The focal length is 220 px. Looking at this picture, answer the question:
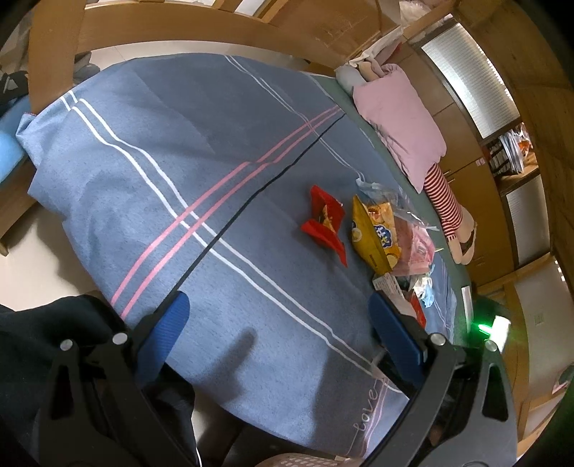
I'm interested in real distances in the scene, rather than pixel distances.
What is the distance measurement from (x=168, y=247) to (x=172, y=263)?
1.3cm

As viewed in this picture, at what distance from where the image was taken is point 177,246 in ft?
0.544

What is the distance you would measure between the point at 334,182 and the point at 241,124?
177mm

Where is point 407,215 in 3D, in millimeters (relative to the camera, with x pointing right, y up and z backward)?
(219, 27, -329)

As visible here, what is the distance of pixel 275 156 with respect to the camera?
0.939ft

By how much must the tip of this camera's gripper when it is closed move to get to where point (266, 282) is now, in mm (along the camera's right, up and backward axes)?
(-11, -14, -75)

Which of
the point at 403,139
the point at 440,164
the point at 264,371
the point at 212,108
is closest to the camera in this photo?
the point at 264,371

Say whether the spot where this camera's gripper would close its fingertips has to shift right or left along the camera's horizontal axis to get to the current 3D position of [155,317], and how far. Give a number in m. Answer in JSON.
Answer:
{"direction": "left", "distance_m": 0.052}

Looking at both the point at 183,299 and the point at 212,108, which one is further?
the point at 212,108

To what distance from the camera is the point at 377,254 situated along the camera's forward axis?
0.281 metres

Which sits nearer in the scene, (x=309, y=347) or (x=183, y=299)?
(x=183, y=299)

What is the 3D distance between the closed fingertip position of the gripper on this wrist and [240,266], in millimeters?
74

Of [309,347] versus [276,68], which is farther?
[276,68]

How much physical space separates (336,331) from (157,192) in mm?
238

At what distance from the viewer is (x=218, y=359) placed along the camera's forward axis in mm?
155

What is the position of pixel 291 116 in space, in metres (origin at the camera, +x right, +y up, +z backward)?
(0.024, 0.207, -0.361)

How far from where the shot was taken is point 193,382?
0.140 m

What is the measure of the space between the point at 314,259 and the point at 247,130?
18.9 cm

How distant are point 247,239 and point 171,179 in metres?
0.091

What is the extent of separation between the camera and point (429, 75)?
83.0 cm

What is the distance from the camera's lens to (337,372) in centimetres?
21.1

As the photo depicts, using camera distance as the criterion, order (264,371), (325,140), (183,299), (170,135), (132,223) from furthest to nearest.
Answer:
1. (325,140)
2. (170,135)
3. (264,371)
4. (132,223)
5. (183,299)

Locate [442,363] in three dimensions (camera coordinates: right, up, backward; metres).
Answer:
(0.056, -0.045, -0.048)

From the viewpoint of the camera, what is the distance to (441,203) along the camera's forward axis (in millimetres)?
907

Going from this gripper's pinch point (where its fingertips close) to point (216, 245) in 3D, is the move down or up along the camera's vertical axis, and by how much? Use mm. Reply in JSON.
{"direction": "up", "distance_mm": 22}

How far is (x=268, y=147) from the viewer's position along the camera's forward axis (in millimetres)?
285

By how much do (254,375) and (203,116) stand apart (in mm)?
286
